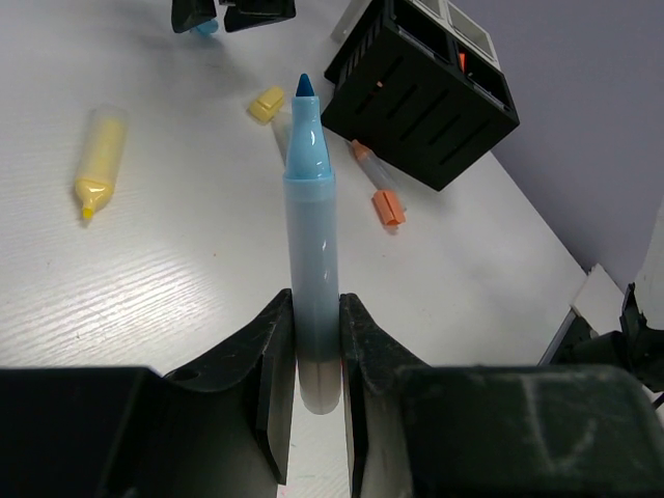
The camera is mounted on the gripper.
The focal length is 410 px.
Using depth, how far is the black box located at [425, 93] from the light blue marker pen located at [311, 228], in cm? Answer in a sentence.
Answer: The distance separating the black box located at [425, 93] and the light blue marker pen located at [311, 228] is roughly 36.7 cm.
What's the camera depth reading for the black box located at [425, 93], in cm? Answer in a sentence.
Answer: The depth of the black box located at [425, 93] is 42.2 cm.
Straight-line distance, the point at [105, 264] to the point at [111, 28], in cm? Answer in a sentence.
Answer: The direct distance between the point at [105, 264] and the point at [111, 28] works out to 23.9 cm.
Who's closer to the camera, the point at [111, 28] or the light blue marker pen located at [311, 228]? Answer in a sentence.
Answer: The point at [111, 28] and the light blue marker pen located at [311, 228] differ in depth, and the closer of them is the light blue marker pen located at [311, 228].
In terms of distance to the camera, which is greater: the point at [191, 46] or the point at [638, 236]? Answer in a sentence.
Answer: For the point at [191, 46] versus the point at [638, 236], the deeper object is the point at [638, 236].
